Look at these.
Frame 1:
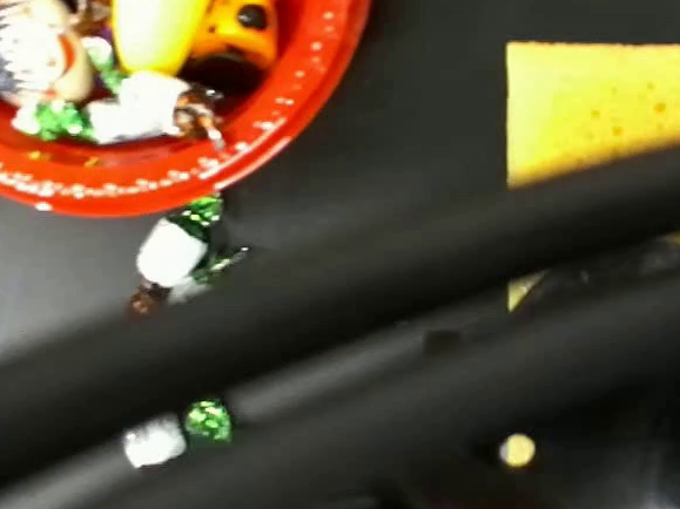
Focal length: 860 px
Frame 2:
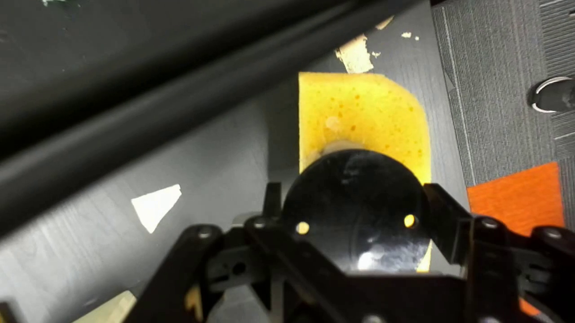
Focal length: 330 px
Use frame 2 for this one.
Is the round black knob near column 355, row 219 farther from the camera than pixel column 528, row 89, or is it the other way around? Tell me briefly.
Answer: The more distant is pixel column 528, row 89.
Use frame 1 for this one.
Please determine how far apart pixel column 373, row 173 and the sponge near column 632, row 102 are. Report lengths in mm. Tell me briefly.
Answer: It's about 179 millimeters.
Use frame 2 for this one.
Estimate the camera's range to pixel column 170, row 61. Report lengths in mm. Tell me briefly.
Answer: That's 295 millimeters.
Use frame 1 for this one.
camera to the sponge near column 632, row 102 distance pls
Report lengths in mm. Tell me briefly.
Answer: Roughly 161 millimeters from the viewpoint.
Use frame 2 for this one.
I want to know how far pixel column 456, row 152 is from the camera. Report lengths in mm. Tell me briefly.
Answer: The camera is 333 millimeters from pixel column 456, row 152.
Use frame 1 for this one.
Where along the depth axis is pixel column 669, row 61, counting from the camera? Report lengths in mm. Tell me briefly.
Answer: Approximately 163 millimeters.
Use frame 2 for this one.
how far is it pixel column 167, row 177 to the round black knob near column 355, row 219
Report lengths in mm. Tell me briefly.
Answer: I get 232 millimeters.
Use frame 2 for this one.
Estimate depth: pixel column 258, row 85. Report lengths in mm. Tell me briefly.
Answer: Maybe 305 millimeters.
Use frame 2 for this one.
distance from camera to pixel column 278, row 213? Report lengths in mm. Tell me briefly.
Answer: About 130 millimeters.
